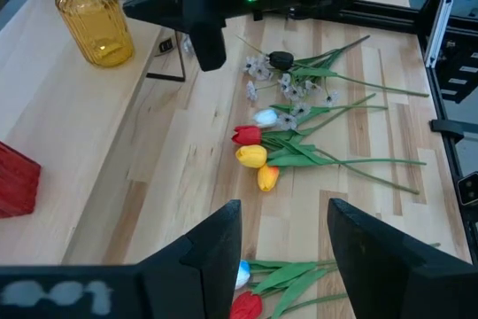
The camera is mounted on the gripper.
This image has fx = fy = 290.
Q1. What's the distance from my viewpoint to the green stem seen at (334, 297)?
A1. 38.3 cm

Q2. closer to the fingers: the small white blossom seen at (287, 120) or the small red vase seen at (7, 171)
A2. the small red vase

Q3. Up-down offset from the TCP line to the green stem seen at (334, 297), per the wrist camera?
A3. down 24.5 cm

Q4. Where is the green stem seen at (334, 297) left-right relative to the gripper fingers, and how far?
A4. right 8.6 cm

